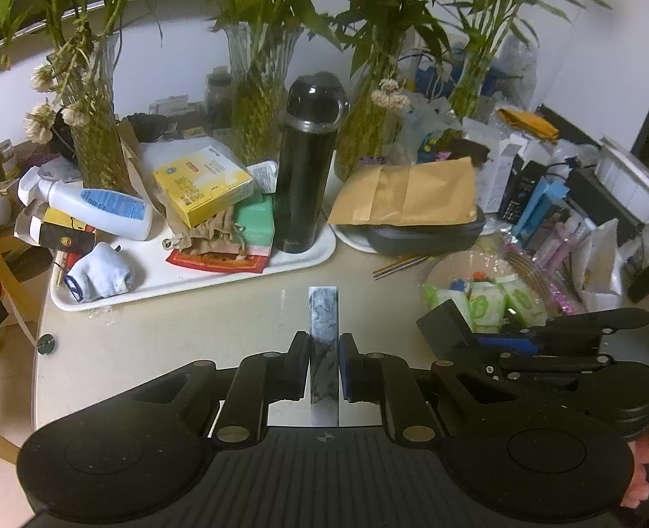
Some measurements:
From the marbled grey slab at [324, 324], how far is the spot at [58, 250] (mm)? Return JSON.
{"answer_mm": 457}
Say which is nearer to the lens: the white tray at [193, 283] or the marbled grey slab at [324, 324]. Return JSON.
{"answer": "marbled grey slab"}
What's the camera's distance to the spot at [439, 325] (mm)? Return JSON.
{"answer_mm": 216}
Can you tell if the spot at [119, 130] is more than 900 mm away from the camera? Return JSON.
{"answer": false}
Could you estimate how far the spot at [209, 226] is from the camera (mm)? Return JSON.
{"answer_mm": 357}
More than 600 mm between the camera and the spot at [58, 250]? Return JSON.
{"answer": false}
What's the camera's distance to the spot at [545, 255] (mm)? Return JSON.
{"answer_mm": 519}
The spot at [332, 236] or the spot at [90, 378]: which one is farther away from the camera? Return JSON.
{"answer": "spot at [332, 236]"}
